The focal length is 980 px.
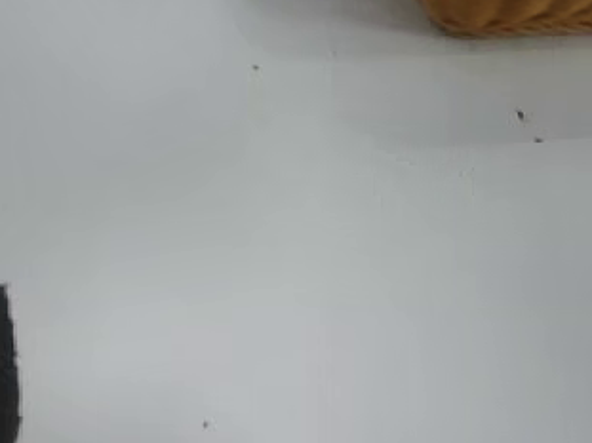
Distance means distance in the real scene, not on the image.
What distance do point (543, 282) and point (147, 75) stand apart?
17.4 centimetres

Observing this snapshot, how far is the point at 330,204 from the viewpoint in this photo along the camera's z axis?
14.28 inches

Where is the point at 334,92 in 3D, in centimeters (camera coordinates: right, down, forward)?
(1.5, -5.2, 39.1)

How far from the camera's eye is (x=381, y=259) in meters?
0.35

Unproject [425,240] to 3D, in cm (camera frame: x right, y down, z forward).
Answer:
(4.7, 0.7, 35.5)

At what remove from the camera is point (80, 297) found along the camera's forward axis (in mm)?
342

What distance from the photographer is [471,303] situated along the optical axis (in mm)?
342

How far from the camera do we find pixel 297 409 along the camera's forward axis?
0.32 metres

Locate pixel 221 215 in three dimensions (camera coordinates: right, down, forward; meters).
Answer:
(-0.027, -0.002, 0.359)

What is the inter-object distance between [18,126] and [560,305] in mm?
211

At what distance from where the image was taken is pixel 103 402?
0.32m

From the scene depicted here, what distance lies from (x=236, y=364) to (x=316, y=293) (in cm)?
3.7

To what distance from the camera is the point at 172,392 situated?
0.32 metres

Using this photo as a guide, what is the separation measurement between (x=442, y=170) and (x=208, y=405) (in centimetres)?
12.4

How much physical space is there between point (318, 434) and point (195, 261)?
2.97 inches

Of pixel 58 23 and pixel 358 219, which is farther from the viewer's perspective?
pixel 58 23

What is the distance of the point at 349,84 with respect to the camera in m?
0.39

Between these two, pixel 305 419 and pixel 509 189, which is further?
pixel 509 189

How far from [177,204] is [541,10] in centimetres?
16.2

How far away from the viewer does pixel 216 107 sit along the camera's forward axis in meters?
0.39

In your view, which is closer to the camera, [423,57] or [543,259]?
[543,259]
